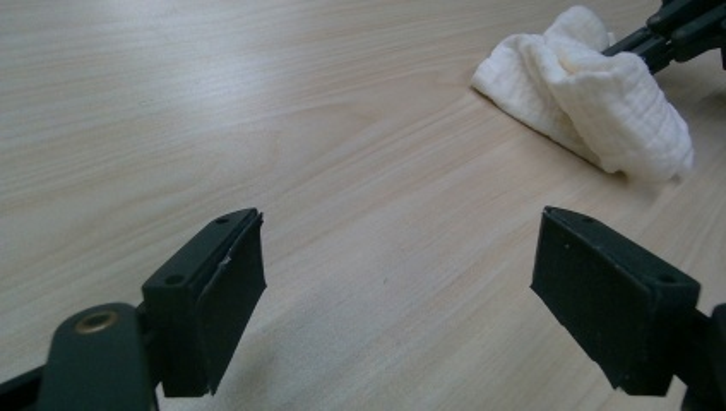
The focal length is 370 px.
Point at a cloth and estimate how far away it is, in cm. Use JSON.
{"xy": [591, 95], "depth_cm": 20.2}
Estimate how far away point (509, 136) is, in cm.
22.4
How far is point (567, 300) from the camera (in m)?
0.086
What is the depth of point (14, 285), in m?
0.126
